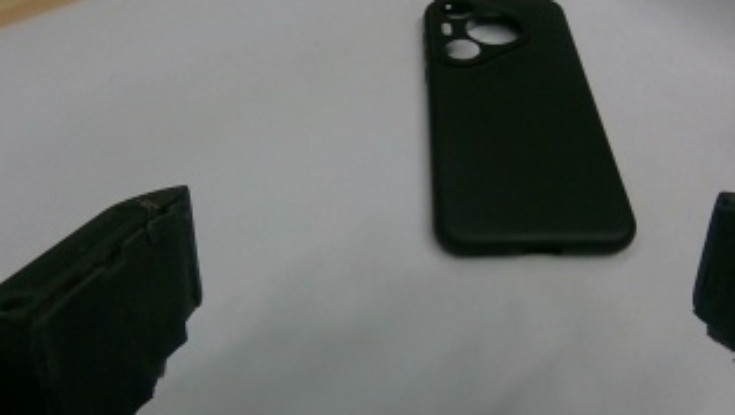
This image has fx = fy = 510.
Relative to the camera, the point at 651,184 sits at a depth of 21 cm.
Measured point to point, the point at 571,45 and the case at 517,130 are 7 cm apart.
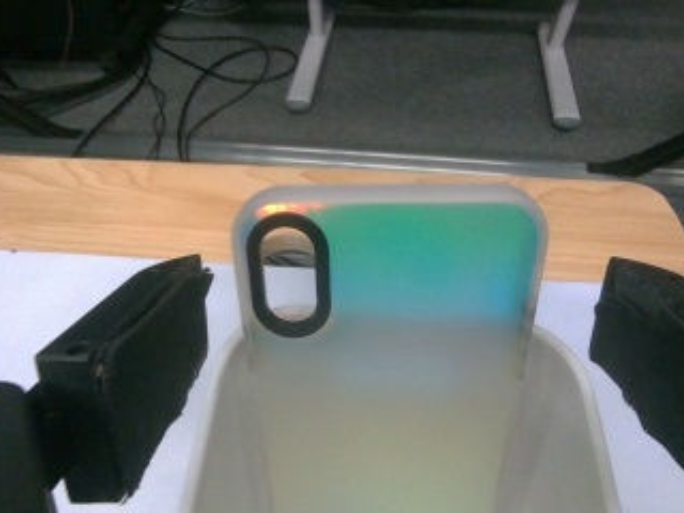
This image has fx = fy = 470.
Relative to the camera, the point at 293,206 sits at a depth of 10 cm.
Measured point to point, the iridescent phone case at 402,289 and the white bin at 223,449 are 5 cm apart.
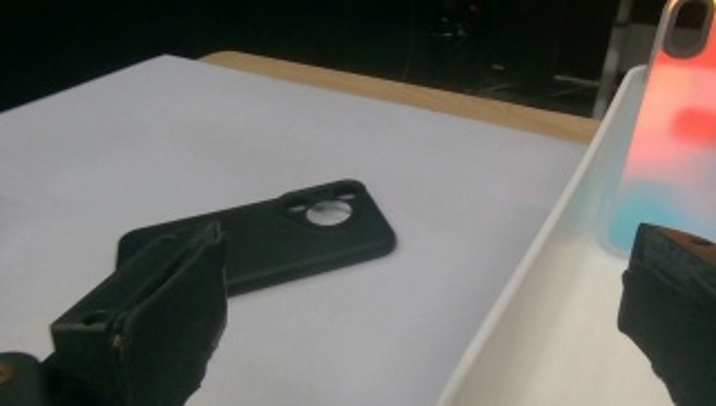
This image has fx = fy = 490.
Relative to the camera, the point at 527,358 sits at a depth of 19 cm.
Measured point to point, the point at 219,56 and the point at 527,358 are 63 cm apart.
